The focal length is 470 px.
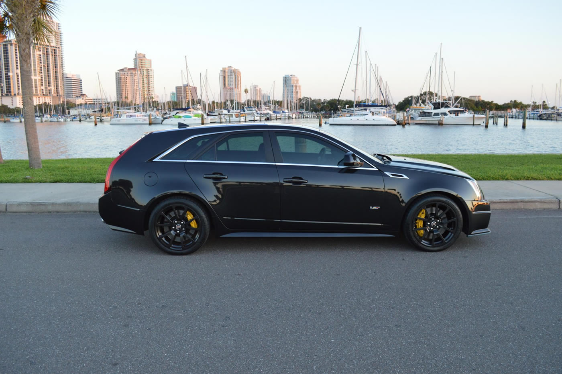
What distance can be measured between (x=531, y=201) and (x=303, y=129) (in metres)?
5.07

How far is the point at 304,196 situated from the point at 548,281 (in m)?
2.78

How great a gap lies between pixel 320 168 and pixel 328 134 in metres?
0.58

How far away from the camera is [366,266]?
540 centimetres

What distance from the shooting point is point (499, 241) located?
6.47 meters

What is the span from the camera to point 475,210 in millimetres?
6016

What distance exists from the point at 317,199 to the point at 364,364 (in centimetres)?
284

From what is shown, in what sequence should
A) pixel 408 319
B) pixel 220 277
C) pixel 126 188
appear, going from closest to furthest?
pixel 408 319
pixel 220 277
pixel 126 188

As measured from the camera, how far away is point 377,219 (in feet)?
19.5

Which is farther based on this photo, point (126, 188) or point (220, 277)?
point (126, 188)

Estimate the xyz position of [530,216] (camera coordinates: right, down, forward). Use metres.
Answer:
(4.20, 0.50, 7.96)

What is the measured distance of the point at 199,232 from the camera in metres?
5.88

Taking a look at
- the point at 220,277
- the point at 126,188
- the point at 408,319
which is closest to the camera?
the point at 408,319

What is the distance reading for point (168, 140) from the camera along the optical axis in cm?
607

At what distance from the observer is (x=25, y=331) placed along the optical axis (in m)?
3.72

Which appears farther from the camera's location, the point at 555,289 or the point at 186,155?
the point at 186,155

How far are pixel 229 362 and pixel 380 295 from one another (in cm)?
182

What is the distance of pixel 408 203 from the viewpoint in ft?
19.4

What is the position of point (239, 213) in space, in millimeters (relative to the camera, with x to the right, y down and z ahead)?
(-513, 325, 5906)

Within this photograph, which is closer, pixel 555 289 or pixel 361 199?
pixel 555 289

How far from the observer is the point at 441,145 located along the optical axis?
120ft

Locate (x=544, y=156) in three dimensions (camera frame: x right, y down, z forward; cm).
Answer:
(954, -110, 1716)

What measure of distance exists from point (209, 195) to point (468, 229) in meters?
3.31
